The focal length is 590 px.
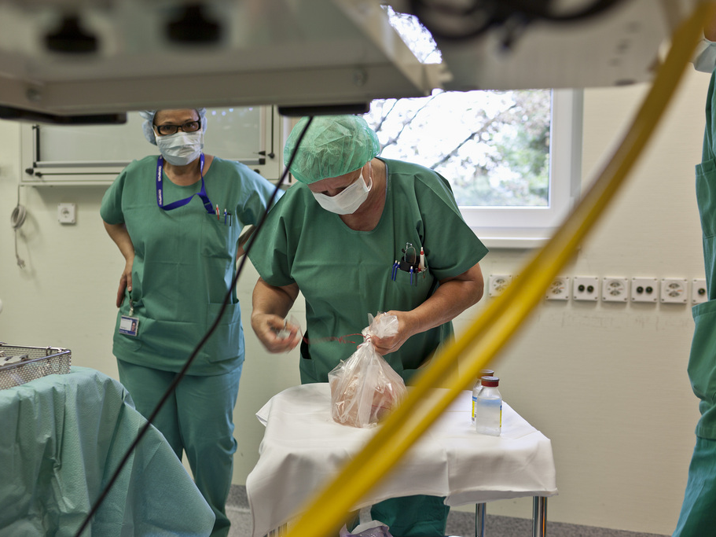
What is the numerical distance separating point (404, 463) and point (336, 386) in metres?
0.30

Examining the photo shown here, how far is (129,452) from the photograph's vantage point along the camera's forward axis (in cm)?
88

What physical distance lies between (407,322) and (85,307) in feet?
7.31

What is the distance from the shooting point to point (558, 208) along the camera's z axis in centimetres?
271

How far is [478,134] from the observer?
2.81m

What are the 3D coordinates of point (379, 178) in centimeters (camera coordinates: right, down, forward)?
(6, -26, 170)

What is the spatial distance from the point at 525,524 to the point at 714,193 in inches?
75.9

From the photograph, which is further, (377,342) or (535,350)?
(535,350)

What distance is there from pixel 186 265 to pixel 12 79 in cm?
168

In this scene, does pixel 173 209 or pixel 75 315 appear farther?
pixel 75 315

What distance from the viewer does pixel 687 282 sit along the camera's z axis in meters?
2.46

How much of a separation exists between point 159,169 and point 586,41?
2.13 meters

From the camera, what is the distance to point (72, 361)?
10.2 feet

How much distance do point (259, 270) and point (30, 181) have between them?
1.91 metres

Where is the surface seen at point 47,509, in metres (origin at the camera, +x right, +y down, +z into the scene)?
(-0.80, 0.62, 1.51)

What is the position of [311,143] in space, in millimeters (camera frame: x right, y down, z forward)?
(-124, -334, 1581)

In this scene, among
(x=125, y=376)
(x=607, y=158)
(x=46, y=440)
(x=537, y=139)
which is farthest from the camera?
(x=537, y=139)

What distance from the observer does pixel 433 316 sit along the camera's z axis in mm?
1606

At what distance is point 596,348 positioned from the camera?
2554 mm

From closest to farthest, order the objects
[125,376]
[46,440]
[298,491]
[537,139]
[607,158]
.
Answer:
[607,158], [298,491], [46,440], [125,376], [537,139]

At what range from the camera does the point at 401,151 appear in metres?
2.87

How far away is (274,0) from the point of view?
454 mm

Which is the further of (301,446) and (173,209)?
(173,209)
